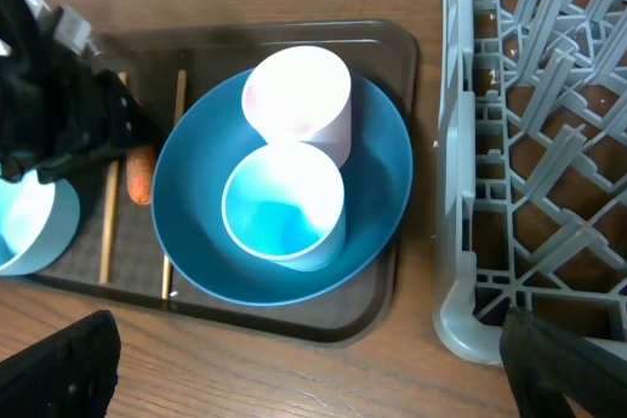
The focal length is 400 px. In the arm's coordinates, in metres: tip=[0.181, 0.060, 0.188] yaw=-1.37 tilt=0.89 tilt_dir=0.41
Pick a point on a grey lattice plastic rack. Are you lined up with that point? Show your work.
Grey lattice plastic rack: at (542, 265)
Spot straight below the gripper: (373, 367)
Gap right in the picture: about 0.113 m
Gap up in the picture: about 0.060 m
Picture right, in the arm's axes = (cos(yaw), sin(yaw)) = (cos(-1.37), sin(-1.37)) = (0.199, -0.980)
Picture up, in the arm's axes = (-sin(yaw), cos(yaw)) = (0.980, 0.199)
Move = gap right * picture right + gap up * picture up = 0.113 * (0.199, -0.980) + 0.060 * (0.980, 0.199) = (0.081, -0.099) m
Goal = tip + move = (0.181, 0.060) + (0.081, -0.099) = (0.262, -0.039) m
Length of the move = sqrt(0.081^2 + (-0.099)^2) = 0.128 m
Lined up (within 0.02 m)? 0.128 >= 0.02, so no
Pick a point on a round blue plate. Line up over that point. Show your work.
Round blue plate: at (214, 138)
Spot straight below the gripper: (373, 367)
Gap right in the picture: about -0.123 m
Gap up in the picture: about 0.184 m
Picture right, in the arm's axes = (cos(yaw), sin(yaw)) = (cos(-1.37), sin(-1.37)) = (0.199, -0.980)
Picture up, in the arm's axes = (-sin(yaw), cos(yaw)) = (0.980, 0.199)
Move = gap right * picture right + gap up * picture up = -0.123 * (0.199, -0.980) + 0.184 * (0.980, 0.199) = (0.156, 0.157) m
Goal = tip + move = (0.181, 0.060) + (0.156, 0.157) = (0.337, 0.217) m
Length of the move = sqrt(0.156^2 + 0.157^2) = 0.221 m
Lined up to begin with (within 0.02 m)? 0.221 >= 0.02, so no
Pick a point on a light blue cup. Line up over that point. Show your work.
Light blue cup: at (11, 219)
Spot straight below the gripper: (373, 367)
Gap right in the picture: about -0.352 m
Gap up in the picture: about 0.137 m
Picture right, in the arm's axes = (cos(yaw), sin(yaw)) = (cos(-1.37), sin(-1.37)) = (0.199, -0.980)
Picture up, in the arm's axes = (-sin(yaw), cos(yaw)) = (0.980, 0.199)
Move = gap right * picture right + gap up * picture up = -0.352 * (0.199, -0.980) + 0.137 * (0.980, 0.199) = (0.064, 0.372) m
Goal = tip + move = (0.181, 0.060) + (0.064, 0.372) = (0.245, 0.432) m
Length of the move = sqrt(0.064^2 + 0.372^2) = 0.377 m
Lined up to begin with (within 0.02 m)? 0.377 >= 0.02, so no
